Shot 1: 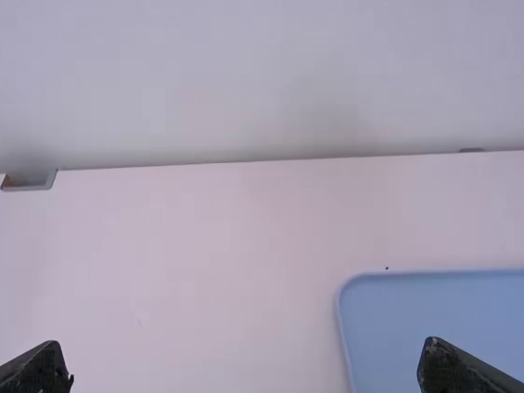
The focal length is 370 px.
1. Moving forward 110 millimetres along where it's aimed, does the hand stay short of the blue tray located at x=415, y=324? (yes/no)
Yes
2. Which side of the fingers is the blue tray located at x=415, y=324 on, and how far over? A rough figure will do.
Right by 159 millimetres
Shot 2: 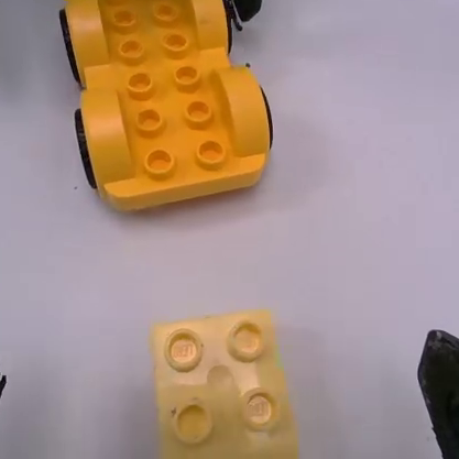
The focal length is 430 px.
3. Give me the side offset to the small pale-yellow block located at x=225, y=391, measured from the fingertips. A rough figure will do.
Right by 4 millimetres
